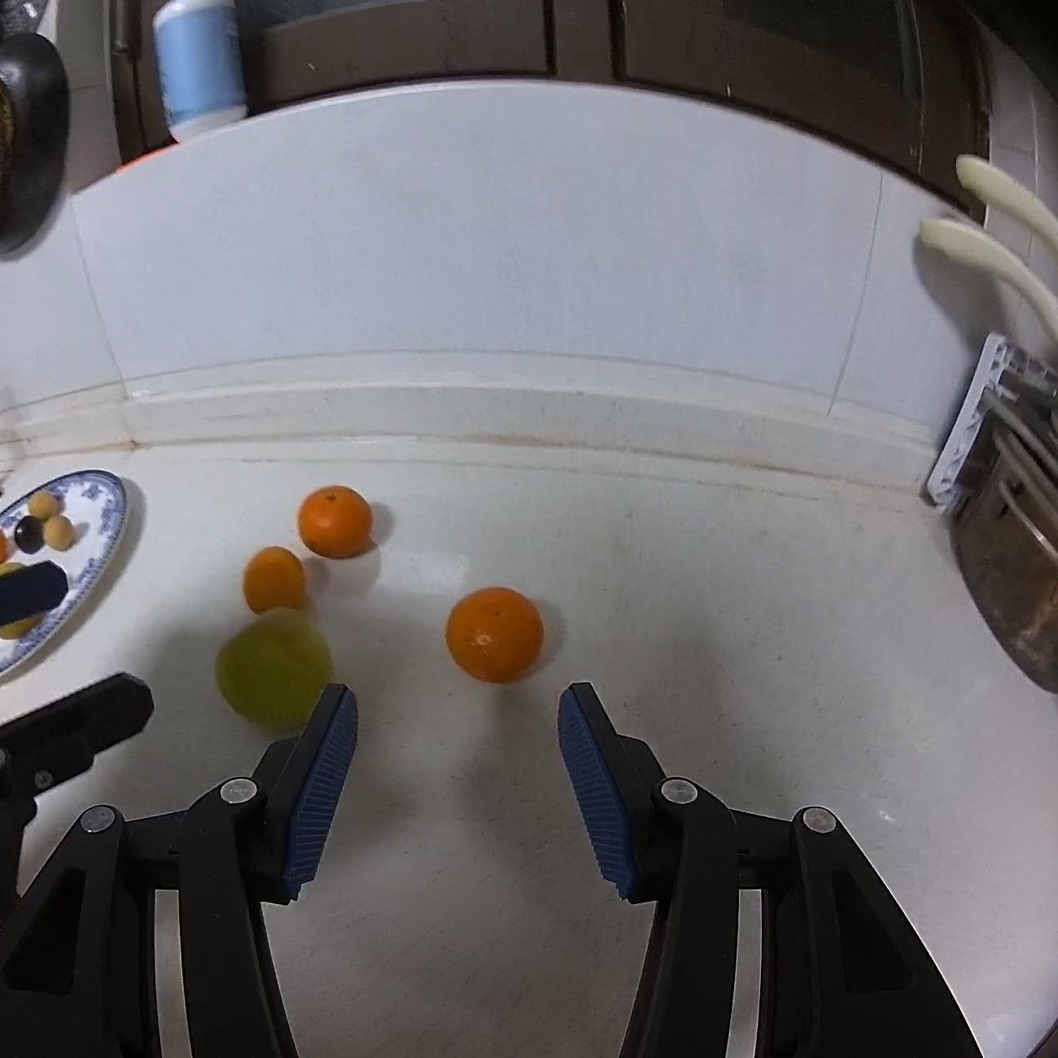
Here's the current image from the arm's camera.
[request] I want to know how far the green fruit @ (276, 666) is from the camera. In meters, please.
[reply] 0.175 m
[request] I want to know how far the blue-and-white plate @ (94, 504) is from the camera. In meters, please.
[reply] 0.315 m
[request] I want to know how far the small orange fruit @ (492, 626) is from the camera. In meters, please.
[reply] 0.195 m
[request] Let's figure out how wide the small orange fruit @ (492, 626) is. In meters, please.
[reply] 0.040 m
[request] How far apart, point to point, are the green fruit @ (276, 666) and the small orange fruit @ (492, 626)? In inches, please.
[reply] 3.3 in
